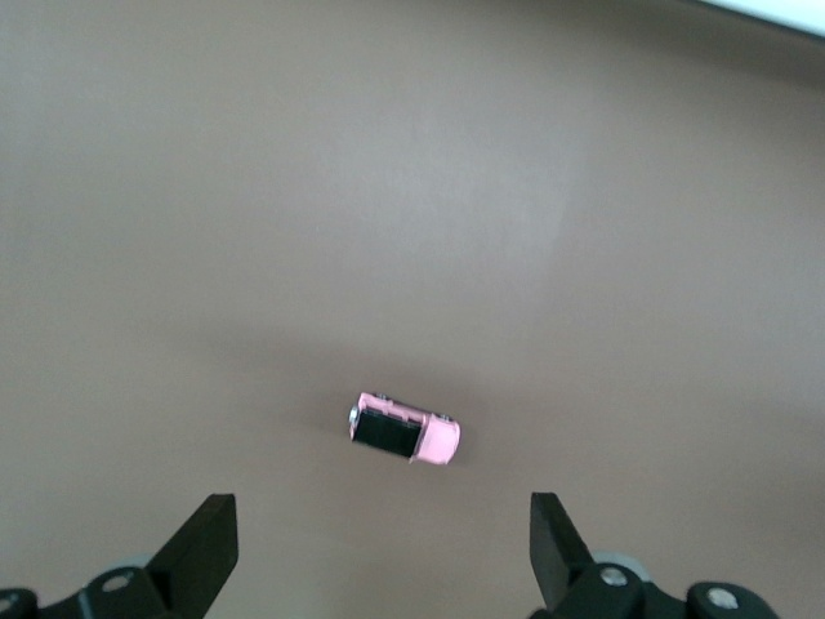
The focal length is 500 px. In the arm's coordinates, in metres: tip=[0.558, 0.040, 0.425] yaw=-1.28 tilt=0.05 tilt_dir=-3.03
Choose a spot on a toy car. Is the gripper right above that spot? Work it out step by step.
Toy car: pixel (384, 424)
Going straight down, the gripper lands at: (411, 317)
Error right in the picture ≈ -0.031 m
Error up in the picture ≈ -0.112 m
Picture right, in the arm's axes = (cos(yaw), sin(yaw)) = (cos(-1.28), sin(-1.28)) = (0.287, -0.958)
Picture up, in the arm's axes = (-sin(yaw), cos(yaw)) = (0.958, 0.287)
Move = error right × picture right + error up × picture up = -0.031 × (0.287, -0.958) + (-0.112) × (0.958, 0.287) = (-0.116, -0.002) m
Target = tip + move = (0.558, 0.040) + (-0.116, -0.002) = (0.442, 0.038) m
Distance to move = √((-0.116)² + (-0.002)²) = 0.116 m
Lined up (within 0.02 m)? 0.116 ≥ 0.02, so no
